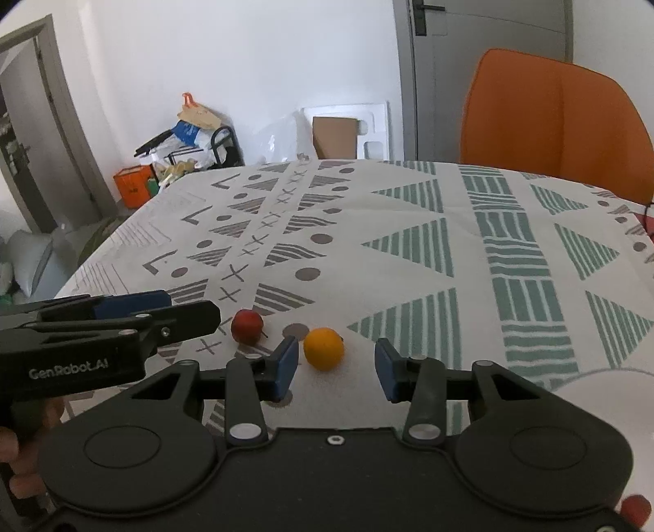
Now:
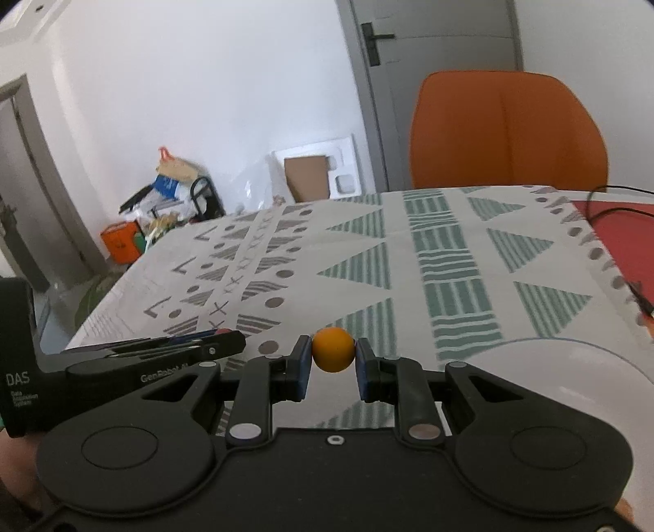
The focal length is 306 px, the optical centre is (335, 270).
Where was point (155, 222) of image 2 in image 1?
[170, 168]
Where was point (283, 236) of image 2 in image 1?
[319, 193]
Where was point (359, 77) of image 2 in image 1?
[403, 44]
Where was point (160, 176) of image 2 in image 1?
[182, 122]
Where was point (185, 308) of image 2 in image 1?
[192, 267]
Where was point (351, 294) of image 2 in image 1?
[405, 277]
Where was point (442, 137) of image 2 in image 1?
[497, 115]
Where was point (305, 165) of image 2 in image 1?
[335, 126]
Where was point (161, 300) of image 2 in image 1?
[164, 254]
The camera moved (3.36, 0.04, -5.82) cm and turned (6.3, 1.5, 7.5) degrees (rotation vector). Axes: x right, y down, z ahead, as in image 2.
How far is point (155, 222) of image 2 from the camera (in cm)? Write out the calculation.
Same point in image 1: (170, 168)
Lens distortion: too large to triangulate
Estimated depth: about 181.0 cm
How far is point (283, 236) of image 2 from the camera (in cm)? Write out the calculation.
Same point in image 1: (319, 193)
Lens distortion: small
Without the rotation = (319, 193) rotated by (-6.3, -1.5, -7.5) degrees = (304, 231)
Parallax in x = 304 - 283 = 21 px
Pixels from centre = 304 - 335 = -31 px
Depth = (focal length * move right - pixels from centre * move ahead) / parallax = (306 * 3.36 - (-31) * (-5.82)) / 21 = (1028.16 - 180.42) / 21 = 847.74 / 21 = 40.4 cm
